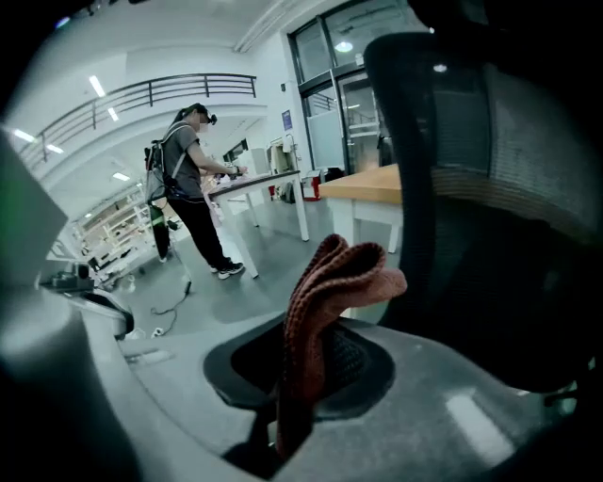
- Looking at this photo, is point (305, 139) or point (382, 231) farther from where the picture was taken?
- point (305, 139)
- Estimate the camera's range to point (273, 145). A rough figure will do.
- 2.8 m
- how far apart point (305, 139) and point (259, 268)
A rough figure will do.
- 3.0 m
